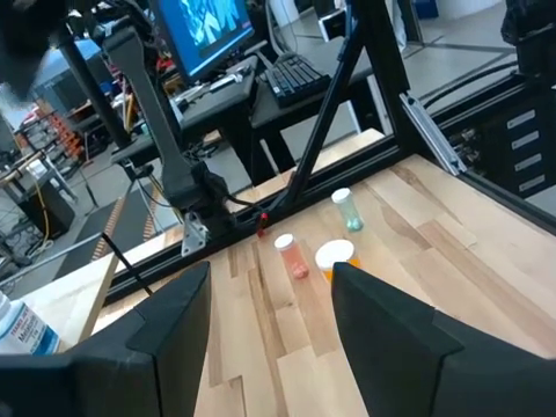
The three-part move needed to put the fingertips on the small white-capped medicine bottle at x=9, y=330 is 213 millimeters left, 156 millimeters down and 176 millimeters forward.
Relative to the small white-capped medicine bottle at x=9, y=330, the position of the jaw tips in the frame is higher.
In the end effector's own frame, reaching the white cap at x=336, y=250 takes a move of 98 millimeters right, 129 millimeters down and 284 millimeters forward.
